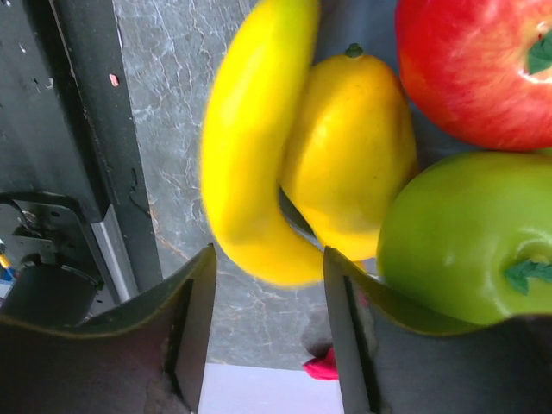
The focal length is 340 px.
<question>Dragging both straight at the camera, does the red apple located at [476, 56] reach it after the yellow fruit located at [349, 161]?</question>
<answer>No</answer>
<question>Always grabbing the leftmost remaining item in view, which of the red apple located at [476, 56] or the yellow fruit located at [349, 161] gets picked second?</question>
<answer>The red apple</answer>
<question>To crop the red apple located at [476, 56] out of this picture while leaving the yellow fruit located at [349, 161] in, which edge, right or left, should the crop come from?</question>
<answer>Right</answer>
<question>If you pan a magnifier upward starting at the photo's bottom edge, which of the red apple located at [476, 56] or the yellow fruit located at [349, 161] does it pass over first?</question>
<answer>The yellow fruit</answer>
